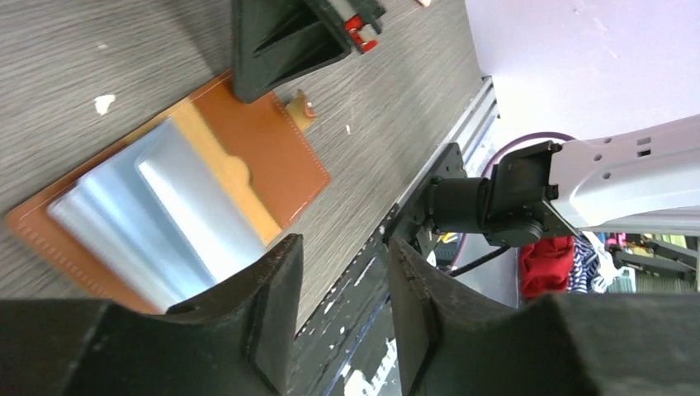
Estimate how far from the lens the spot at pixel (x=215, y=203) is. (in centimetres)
The spot at pixel (x=215, y=203) sits about 20.4 cm away.

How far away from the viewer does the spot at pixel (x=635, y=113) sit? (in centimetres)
Approximately 52.6 cm.

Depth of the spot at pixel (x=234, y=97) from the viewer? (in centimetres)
It's roughly 22.1 cm from the lens.

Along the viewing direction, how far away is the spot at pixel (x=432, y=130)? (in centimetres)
Close to 43.6 cm.

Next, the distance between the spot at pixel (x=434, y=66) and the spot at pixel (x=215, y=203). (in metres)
Roughly 0.344 m.

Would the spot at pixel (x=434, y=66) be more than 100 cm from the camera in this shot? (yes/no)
no

